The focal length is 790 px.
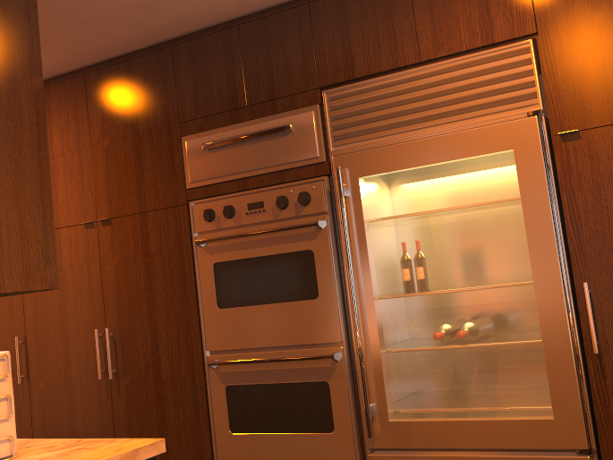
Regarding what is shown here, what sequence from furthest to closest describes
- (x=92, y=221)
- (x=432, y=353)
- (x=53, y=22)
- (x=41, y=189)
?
1. (x=92, y=221)
2. (x=53, y=22)
3. (x=432, y=353)
4. (x=41, y=189)

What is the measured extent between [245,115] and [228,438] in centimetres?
149

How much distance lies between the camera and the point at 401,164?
3259 millimetres

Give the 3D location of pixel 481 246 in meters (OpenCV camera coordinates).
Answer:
(0.68, 0.06, 3.12)

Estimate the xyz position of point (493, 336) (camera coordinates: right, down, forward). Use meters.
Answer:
(0.72, 0.41, 3.10)

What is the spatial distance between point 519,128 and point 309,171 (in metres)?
0.94

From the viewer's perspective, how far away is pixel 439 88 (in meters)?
3.21

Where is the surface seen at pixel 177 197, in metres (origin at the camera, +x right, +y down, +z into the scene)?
(-0.63, -0.16, 3.85)

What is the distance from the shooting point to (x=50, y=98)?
428cm

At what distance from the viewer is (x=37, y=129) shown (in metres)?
2.48

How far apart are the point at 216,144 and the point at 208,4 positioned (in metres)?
0.64

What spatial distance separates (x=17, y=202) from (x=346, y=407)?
1677 mm

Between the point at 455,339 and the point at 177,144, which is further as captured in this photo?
the point at 177,144

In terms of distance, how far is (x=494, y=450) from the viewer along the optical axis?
3109mm

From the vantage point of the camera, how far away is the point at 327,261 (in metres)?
3.44

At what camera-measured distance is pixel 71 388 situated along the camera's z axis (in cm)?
418

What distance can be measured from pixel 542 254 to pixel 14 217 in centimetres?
187

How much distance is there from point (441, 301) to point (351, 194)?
1.91ft

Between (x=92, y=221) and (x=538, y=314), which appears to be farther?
(x=92, y=221)

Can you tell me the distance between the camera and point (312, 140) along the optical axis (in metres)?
3.47

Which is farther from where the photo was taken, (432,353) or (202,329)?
(202,329)

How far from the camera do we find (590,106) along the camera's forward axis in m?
2.93

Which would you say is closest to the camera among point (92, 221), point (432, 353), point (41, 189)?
point (41, 189)
